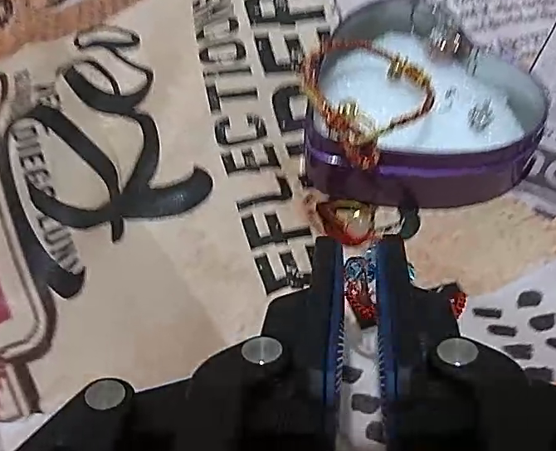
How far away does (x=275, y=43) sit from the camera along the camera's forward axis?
0.795 feet

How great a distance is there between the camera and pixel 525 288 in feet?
0.575

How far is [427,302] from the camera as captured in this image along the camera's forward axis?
0.096 m

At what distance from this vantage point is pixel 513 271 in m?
0.179

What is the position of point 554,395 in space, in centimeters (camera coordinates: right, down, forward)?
(4.1, 2.9, 6.9)

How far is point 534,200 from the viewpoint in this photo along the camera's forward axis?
0.194m

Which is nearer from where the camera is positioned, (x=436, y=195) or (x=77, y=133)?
(x=436, y=195)

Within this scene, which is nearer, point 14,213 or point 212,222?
point 212,222

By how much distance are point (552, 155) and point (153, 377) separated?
0.623 ft

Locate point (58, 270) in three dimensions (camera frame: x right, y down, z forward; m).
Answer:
(-0.096, 0.023, 0.209)

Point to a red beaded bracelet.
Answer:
[359,291]

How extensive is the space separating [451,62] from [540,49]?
73 mm

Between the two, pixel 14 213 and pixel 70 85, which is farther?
pixel 70 85

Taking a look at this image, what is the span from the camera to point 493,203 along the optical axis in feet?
0.647

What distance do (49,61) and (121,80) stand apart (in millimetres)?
130

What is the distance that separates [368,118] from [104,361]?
0.140 metres

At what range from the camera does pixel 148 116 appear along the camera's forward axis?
0.232 m

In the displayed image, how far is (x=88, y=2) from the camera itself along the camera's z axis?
39.8 cm
